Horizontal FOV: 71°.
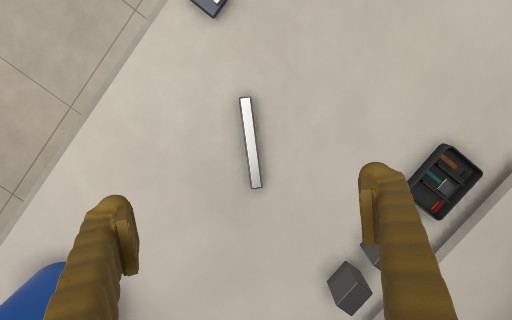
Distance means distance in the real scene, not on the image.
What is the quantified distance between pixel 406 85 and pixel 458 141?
147 millimetres

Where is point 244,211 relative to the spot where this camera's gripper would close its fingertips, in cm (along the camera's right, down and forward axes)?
(-1.6, 6.8, 45.2)

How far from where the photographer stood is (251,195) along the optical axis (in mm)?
677

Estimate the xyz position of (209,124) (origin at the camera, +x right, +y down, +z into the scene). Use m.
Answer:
(-0.084, -0.064, 0.646)

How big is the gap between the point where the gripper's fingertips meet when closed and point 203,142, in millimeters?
435

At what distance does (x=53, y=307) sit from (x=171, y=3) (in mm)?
579

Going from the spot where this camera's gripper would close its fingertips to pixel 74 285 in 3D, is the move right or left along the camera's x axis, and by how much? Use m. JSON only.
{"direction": "left", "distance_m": 0.062}

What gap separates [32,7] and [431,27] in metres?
1.368

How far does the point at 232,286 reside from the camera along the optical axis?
718mm

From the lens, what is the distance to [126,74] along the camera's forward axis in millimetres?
624

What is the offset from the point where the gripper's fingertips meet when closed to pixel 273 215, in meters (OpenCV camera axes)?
(0.039, 0.076, 0.455)

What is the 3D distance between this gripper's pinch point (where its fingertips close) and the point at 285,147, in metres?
0.434

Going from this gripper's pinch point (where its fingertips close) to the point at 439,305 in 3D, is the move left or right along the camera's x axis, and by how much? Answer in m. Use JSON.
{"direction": "right", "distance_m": 0.055}

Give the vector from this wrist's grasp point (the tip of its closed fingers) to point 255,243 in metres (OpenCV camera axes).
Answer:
(0.005, 0.132, 0.467)

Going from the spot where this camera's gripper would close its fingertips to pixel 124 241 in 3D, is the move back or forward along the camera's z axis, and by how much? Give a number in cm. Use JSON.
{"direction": "back", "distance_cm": 4.1}

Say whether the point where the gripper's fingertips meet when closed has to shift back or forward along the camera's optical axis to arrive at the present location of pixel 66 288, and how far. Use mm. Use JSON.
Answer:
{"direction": "back", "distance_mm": 101}

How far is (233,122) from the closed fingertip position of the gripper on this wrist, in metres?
0.427

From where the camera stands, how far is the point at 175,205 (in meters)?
0.678

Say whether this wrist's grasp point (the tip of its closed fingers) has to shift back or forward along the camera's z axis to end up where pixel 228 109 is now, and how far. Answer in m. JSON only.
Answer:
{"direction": "forward", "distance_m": 0.409}

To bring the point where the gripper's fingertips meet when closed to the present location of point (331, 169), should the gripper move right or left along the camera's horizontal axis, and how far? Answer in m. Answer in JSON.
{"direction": "right", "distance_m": 0.147}
